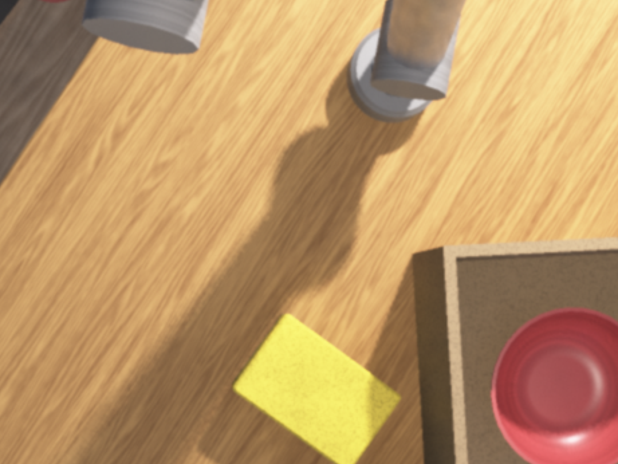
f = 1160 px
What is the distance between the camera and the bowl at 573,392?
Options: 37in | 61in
37in

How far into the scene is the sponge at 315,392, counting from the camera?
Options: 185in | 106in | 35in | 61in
35in

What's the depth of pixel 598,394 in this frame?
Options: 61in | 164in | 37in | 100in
37in

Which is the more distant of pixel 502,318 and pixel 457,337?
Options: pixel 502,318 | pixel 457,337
pixel 502,318

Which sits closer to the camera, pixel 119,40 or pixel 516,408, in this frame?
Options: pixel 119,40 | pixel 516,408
pixel 119,40

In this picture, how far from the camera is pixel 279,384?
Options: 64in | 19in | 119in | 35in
35in

